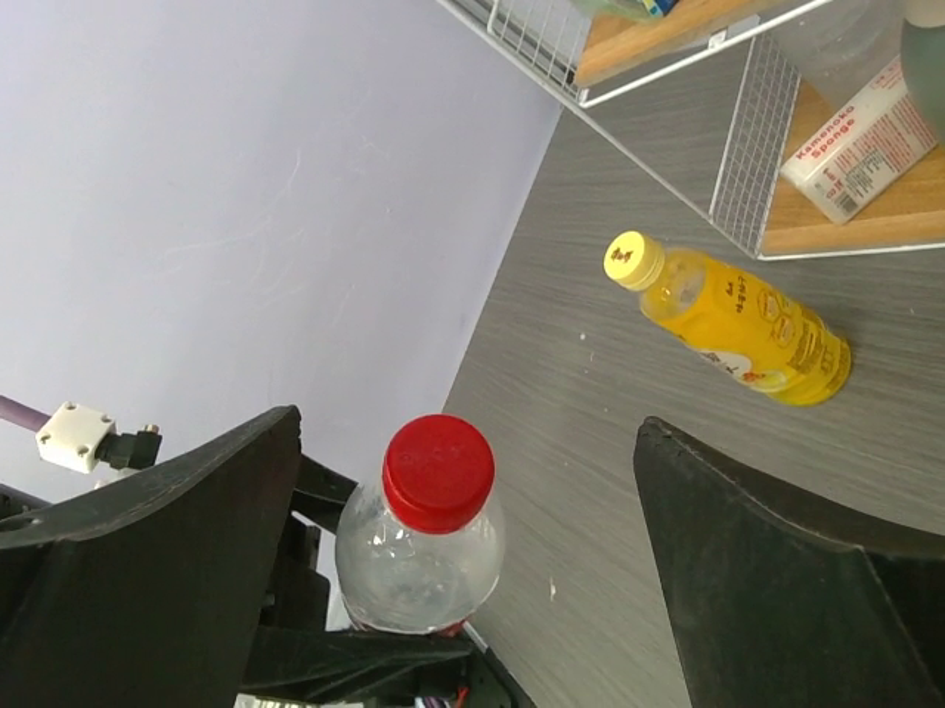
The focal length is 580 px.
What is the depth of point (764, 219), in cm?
49.4
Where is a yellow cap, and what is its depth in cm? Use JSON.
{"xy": [635, 261], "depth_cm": 31.4}
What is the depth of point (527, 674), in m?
0.565
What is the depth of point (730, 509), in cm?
9.2
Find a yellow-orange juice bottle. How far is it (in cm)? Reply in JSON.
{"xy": [746, 331], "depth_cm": 35.0}
